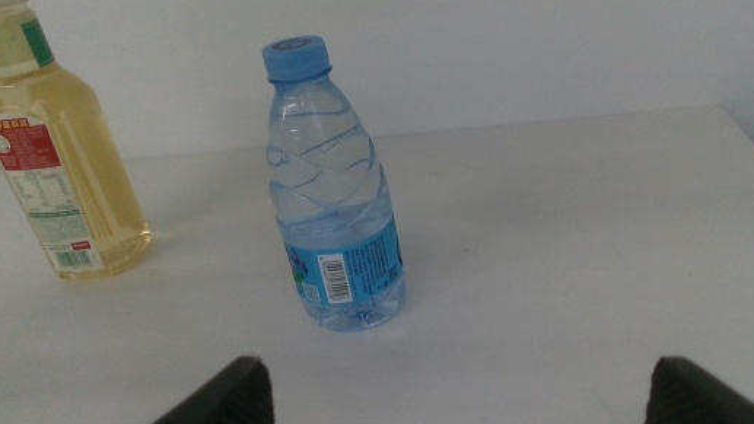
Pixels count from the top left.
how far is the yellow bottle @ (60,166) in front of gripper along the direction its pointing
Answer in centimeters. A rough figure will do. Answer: Around 32 cm forward.
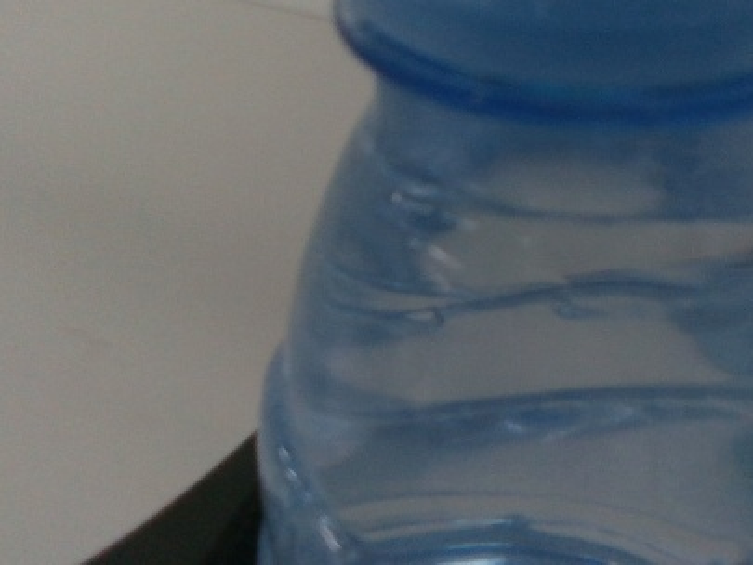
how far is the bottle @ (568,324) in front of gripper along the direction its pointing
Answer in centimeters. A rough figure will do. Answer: Around 13 cm forward.
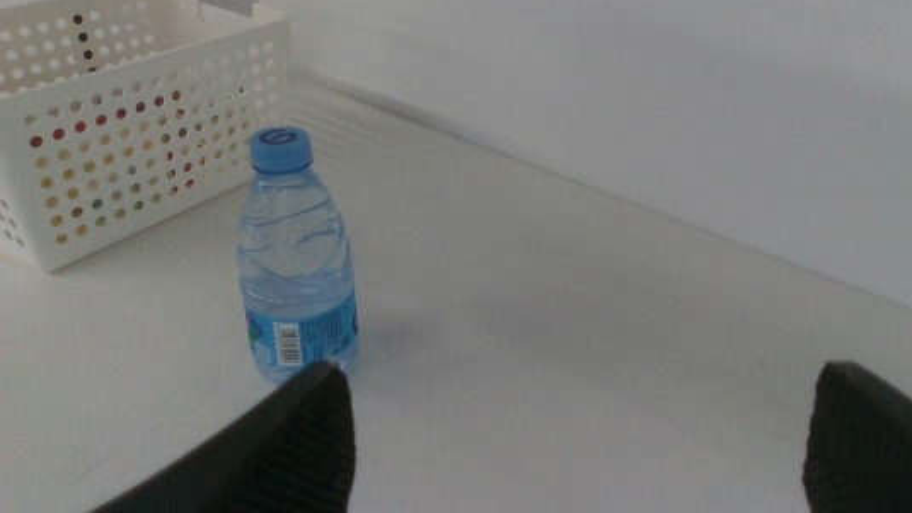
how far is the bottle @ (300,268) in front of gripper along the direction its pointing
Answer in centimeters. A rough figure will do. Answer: Around 30 cm forward.
